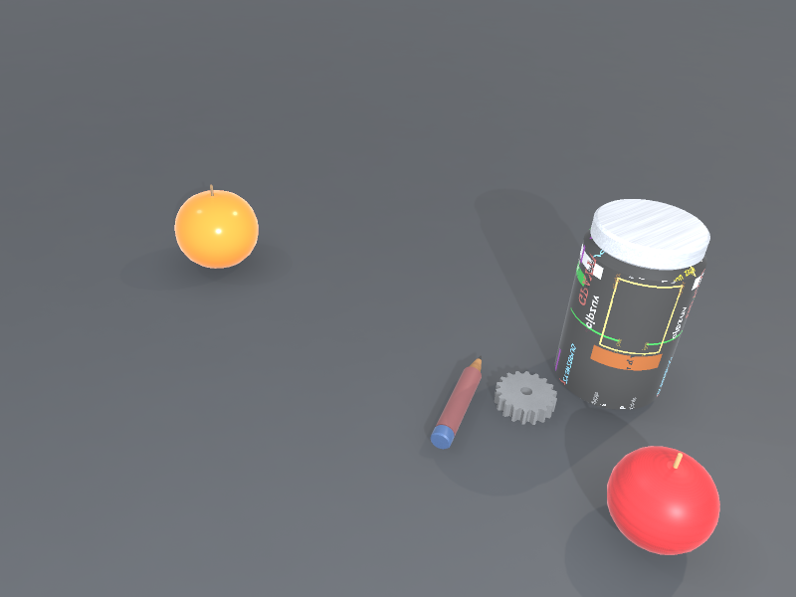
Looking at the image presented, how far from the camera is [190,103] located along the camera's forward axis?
1.00 m

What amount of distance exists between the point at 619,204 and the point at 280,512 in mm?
306

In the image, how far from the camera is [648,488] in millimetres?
360

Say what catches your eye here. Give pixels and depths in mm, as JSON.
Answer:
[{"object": "jar", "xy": [630, 301], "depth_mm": 423}, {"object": "marker", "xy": [457, 406], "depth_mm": 459}]

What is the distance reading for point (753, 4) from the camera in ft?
6.13

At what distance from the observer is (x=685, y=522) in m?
0.35

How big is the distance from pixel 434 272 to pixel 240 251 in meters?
0.18

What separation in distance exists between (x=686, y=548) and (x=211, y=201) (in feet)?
1.50

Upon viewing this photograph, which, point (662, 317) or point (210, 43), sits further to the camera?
point (210, 43)

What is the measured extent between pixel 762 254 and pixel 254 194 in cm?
56.1

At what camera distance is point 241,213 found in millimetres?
590

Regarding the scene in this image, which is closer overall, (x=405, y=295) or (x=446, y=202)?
(x=405, y=295)

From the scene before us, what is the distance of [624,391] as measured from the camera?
1.523ft

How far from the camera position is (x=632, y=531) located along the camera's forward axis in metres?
0.37

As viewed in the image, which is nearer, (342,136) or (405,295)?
(405,295)

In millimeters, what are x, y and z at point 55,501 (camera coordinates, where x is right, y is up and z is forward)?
(-211, -125, 398)

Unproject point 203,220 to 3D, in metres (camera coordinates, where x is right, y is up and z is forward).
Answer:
(-0.173, 0.069, 0.574)

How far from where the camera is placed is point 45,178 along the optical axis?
765mm
